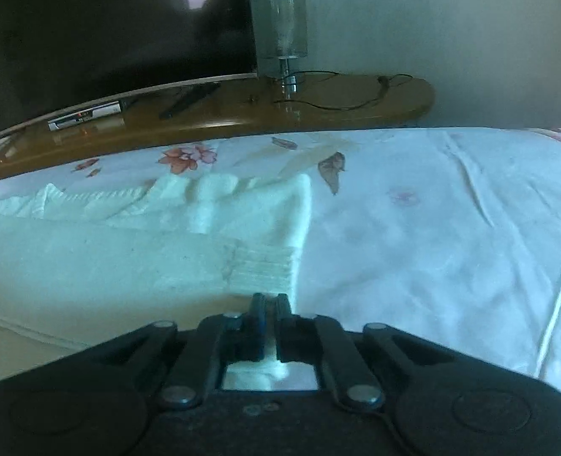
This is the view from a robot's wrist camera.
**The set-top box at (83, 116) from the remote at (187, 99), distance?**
332 millimeters.

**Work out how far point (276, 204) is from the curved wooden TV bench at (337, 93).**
606 millimeters.

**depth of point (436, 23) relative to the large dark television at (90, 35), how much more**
173 millimeters.

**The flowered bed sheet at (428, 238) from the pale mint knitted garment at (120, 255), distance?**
212 millimeters.

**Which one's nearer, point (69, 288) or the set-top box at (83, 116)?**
Point (69, 288).

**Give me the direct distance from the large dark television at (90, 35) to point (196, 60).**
306 millimeters.

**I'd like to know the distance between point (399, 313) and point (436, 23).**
1011 millimeters.

